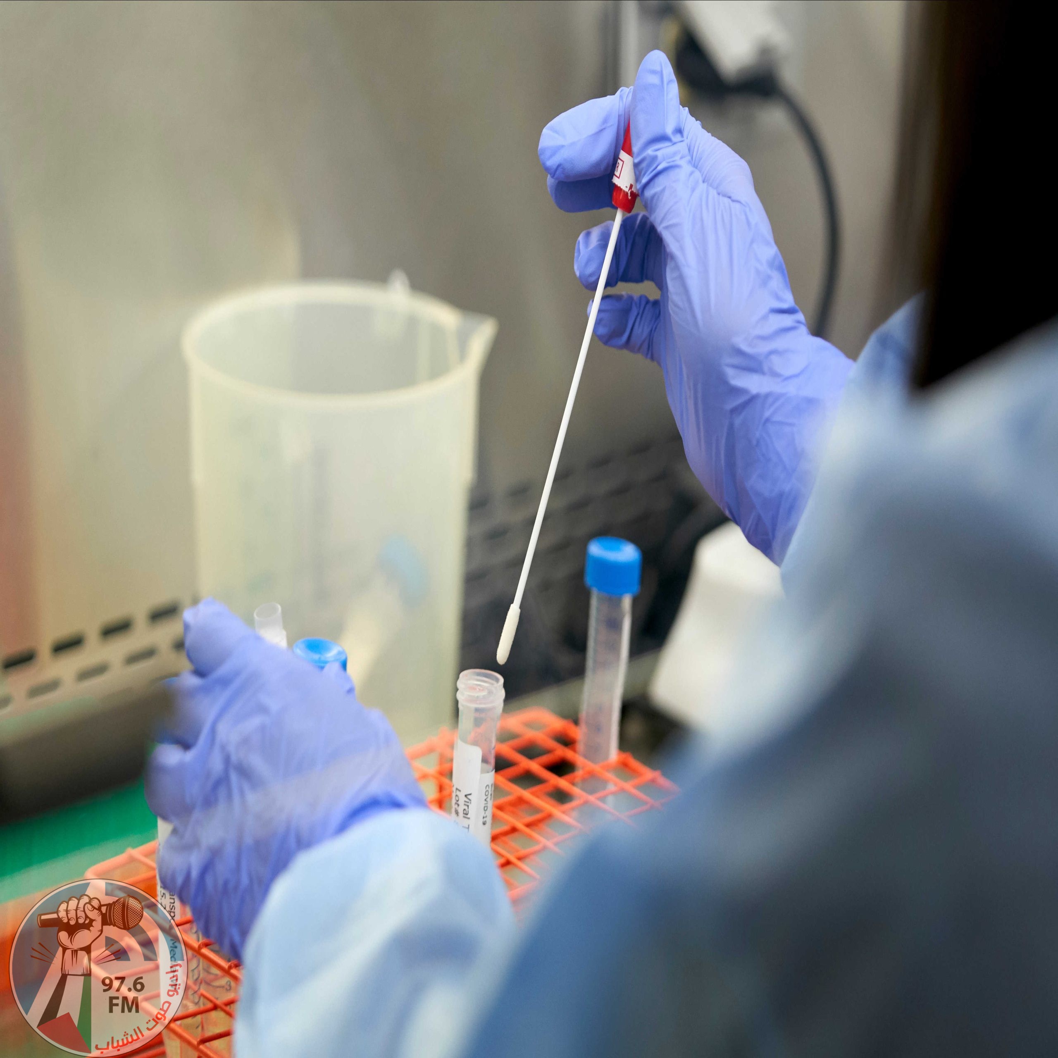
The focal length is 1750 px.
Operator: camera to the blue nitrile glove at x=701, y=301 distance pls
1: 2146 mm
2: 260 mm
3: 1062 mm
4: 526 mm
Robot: 4
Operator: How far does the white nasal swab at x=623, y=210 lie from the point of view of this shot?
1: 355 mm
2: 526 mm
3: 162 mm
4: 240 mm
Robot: 2
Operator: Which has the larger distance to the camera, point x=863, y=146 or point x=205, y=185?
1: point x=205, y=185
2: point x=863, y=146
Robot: 2
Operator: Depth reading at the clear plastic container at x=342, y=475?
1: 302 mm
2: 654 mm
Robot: 2
